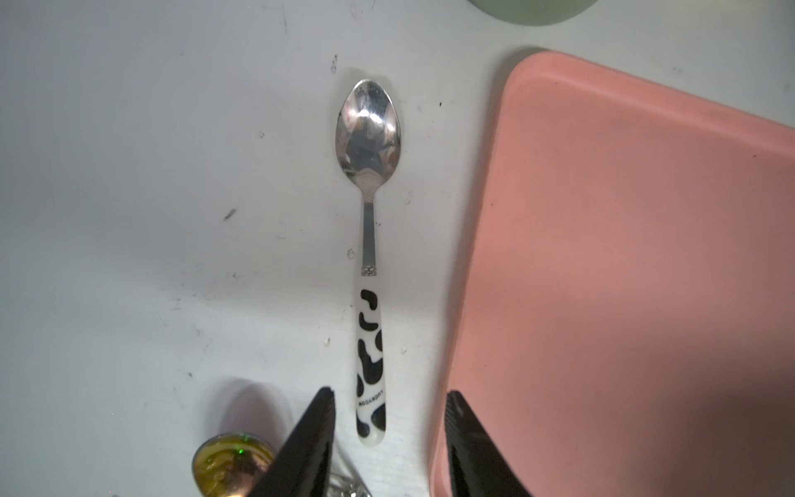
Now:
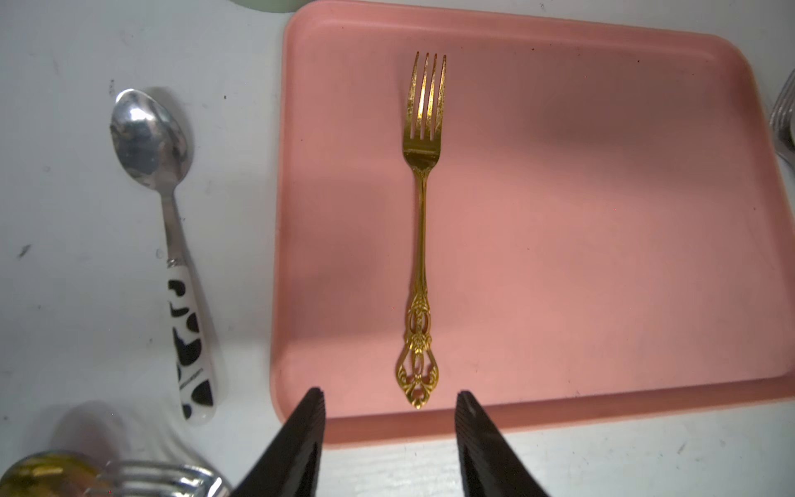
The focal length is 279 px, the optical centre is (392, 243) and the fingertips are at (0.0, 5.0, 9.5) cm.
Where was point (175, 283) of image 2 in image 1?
[368, 293]
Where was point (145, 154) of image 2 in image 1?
[367, 154]
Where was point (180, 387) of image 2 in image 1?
[360, 402]
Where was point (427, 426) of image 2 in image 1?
out of view
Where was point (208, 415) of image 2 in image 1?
[378, 438]
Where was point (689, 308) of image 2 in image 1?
out of view
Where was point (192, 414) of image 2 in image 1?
[368, 435]
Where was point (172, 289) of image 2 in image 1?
[365, 300]
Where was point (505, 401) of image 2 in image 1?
out of view
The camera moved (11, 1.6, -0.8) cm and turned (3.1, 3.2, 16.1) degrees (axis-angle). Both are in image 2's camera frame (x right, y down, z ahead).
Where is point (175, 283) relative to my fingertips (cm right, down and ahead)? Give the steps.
Match in image 1: (368, 293)
Lens distortion: small
Without the rotation = (368, 293) rotated by (-3.1, -3.2, -16.1) degrees = (369, 316)
Shift in x = 369 - 175 = 194 px
Pixels from centre = 369 - 392 = -23 px
Depth = (focal length * move right - pixels from centre * move ahead) / shift = (279 * 11 - (-23) * (-0.8)) / 194 = (3069 - 18.4) / 194 = 3050.6 / 194 = 15.7 cm
Right of the camera ≈ -12.3 cm
Down from the camera ≈ 2.1 cm
Offset = (right, down, depth) - fingertips = (-12.3, 2.1, 15.7) - (0.0, 5.0, 9.5) = (-12.3, -2.9, 6.2) cm
Between the fingers? no
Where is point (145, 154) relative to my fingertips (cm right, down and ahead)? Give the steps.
Match in image 1: (367, 154)
Lens distortion: small
Without the rotation = (367, 154) rotated by (-3.1, -3.2, -16.1) degrees = (330, 182)
Shift in x = 330 - 145 = 185 px
Pixels from centre = 330 - 392 = -62 px
Depth = (focal length * move right - pixels from centre * move ahead) / shift = (279 * 11 - (-62) * (-0.8)) / 185 = (3069 - 49.6) / 185 = 3019.4 / 185 = 16.3 cm
Right of the camera ≈ -14.5 cm
Down from the camera ≈ -4.8 cm
Offset = (right, down, depth) - fingertips = (-14.5, -4.8, 16.3) - (0.0, 5.0, 9.5) = (-14.5, -9.8, 6.8) cm
Between the fingers? no
